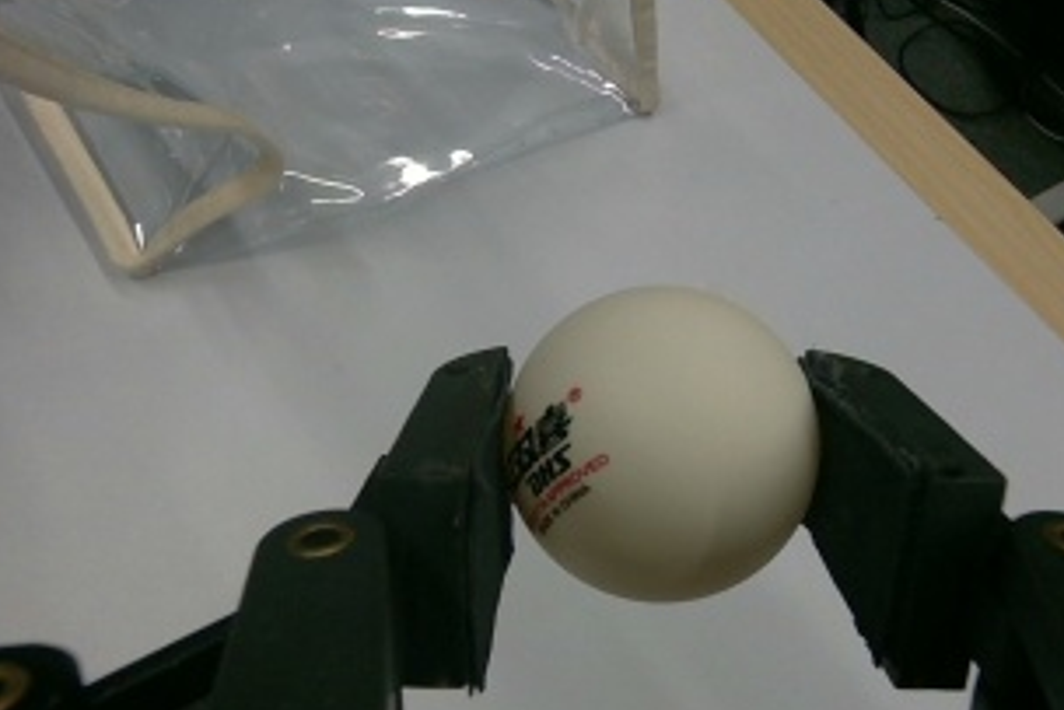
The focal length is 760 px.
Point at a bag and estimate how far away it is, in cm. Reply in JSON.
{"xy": [327, 54], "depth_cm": 35.0}
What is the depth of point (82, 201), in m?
0.286
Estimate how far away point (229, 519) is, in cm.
24.2
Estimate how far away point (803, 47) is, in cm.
46.7
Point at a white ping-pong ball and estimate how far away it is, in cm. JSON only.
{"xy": [666, 442], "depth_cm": 7.7}
